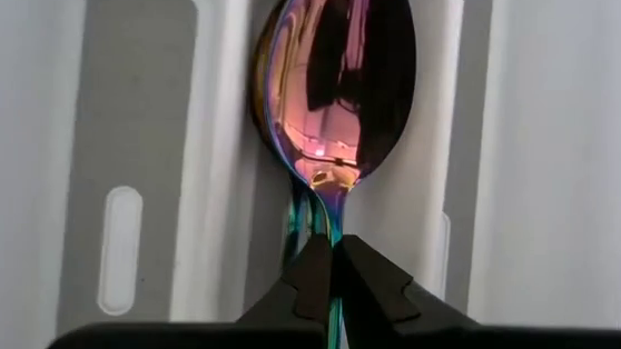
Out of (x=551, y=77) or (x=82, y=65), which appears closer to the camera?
(x=82, y=65)

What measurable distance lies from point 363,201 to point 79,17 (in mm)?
115

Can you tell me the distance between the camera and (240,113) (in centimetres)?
12.8

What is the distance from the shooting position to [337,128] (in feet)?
0.371

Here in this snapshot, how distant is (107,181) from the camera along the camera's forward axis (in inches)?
4.64

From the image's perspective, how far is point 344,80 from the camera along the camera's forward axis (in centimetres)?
11.3

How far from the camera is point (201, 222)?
125 mm

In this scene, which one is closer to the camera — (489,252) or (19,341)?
(19,341)

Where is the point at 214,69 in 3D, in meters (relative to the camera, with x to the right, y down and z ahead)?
(-0.034, -0.037, 0.126)

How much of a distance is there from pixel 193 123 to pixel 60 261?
6.3 centimetres

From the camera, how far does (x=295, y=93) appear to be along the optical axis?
110mm

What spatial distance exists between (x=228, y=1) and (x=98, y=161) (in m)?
0.071

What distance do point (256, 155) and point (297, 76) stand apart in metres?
0.034

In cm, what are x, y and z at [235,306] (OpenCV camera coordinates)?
(-2.7, 4.7, 12.6)

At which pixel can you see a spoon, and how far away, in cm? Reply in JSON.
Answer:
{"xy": [334, 89], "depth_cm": 11.3}

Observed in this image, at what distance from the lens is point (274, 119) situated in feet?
0.358

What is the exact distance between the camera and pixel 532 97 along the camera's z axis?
0.523 ft

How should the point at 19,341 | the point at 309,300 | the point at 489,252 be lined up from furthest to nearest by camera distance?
1. the point at 489,252
2. the point at 19,341
3. the point at 309,300
